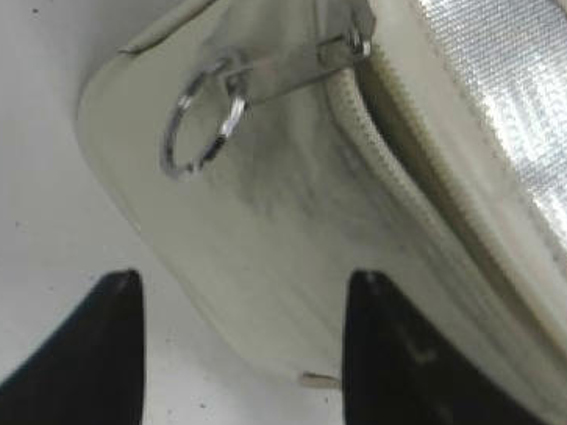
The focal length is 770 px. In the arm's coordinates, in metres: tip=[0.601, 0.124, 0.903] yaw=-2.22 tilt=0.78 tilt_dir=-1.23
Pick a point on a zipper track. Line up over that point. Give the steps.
Zipper track: pixel (395, 142)
Spot straight below the gripper: (25, 333)
Offset right in the picture: about 0.032 m
Offset up in the picture: about 0.036 m
Picture right, in the arm's axes = (cos(yaw), sin(yaw)) = (cos(-2.22), sin(-2.22)) = (-0.605, -0.797)
Picture up, in the arm's axes = (-sin(yaw), cos(yaw)) = (0.797, -0.605)
Move = offset right * picture right + offset up * picture up = 0.032 * (-0.605, -0.797) + 0.036 * (0.797, -0.605) = (0.009, -0.047) m
Target = tip + move = (0.601, 0.124) + (0.009, -0.047) = (0.610, 0.077) m
Length of the move = sqrt(0.009^2 + (-0.047)^2) = 0.048 m
Lined up before the move (within 0.02 m)? 0.048 >= 0.02, so no
